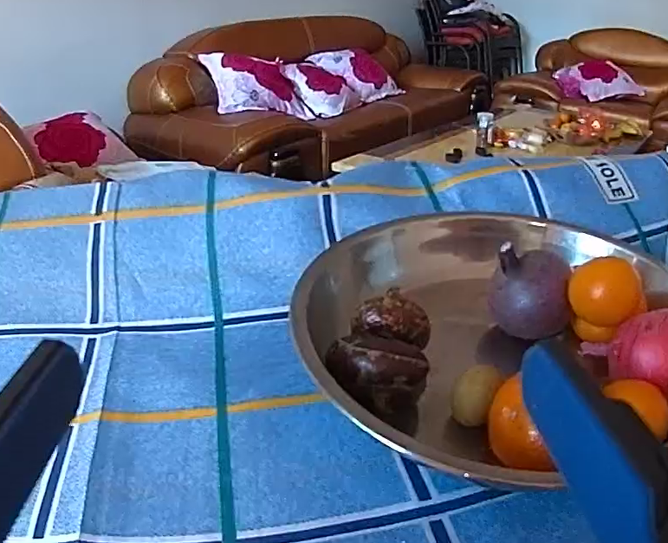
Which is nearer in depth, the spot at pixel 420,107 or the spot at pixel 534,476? Of the spot at pixel 420,107 and the spot at pixel 534,476, nearest the camera position is the spot at pixel 534,476.
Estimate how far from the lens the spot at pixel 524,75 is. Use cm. Looking through the camera, the spot at pixel 524,75 is about 327.6 centimeters away.
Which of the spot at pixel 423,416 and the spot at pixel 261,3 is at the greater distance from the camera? In terms of distance to the camera, between the spot at pixel 423,416 and the spot at pixel 261,3 the larger belongs to the spot at pixel 261,3.
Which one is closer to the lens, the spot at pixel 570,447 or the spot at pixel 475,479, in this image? Comparing how far the spot at pixel 570,447 and the spot at pixel 475,479 are from the camera, the nearer is the spot at pixel 570,447.
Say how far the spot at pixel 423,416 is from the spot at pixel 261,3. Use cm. Going straight from the spot at pixel 423,416 to the spot at pixel 261,3 covers 319.5 centimeters.
